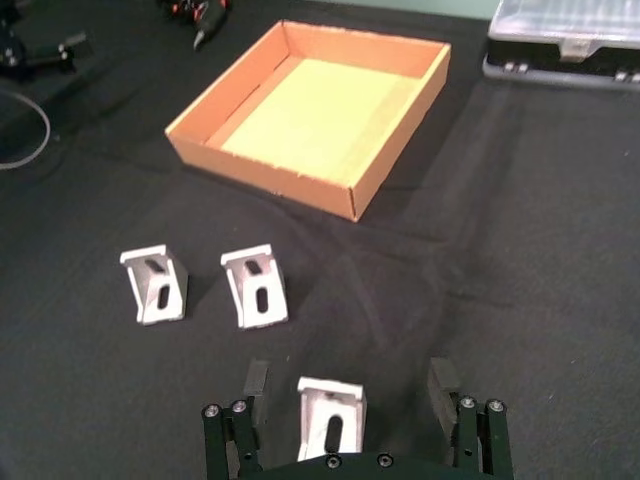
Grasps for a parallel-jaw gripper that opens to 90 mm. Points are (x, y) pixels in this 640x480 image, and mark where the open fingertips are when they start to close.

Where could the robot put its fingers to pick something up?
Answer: [[124, 303], [197, 264]]

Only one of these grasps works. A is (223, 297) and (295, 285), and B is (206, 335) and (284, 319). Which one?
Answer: A

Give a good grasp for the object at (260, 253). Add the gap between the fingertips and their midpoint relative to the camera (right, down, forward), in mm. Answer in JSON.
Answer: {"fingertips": [[222, 302], [298, 283]], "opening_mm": 57, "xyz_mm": [-42, 38, 284]}

